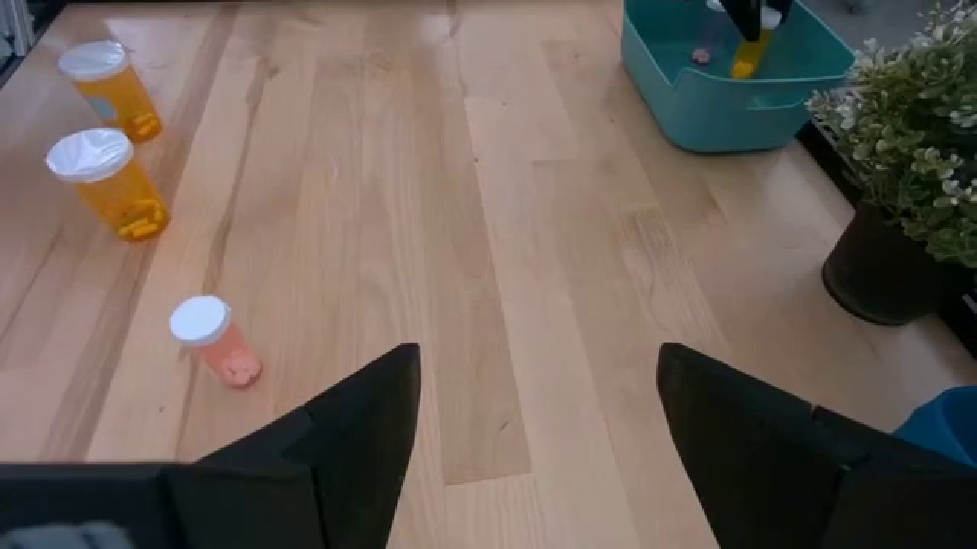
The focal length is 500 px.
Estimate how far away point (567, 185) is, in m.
0.401
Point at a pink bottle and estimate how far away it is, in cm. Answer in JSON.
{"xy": [205, 330], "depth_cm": 24.0}
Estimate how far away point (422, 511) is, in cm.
25.1
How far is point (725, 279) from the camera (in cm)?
35.0
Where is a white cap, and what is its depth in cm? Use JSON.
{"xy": [93, 153], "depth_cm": 30.5}
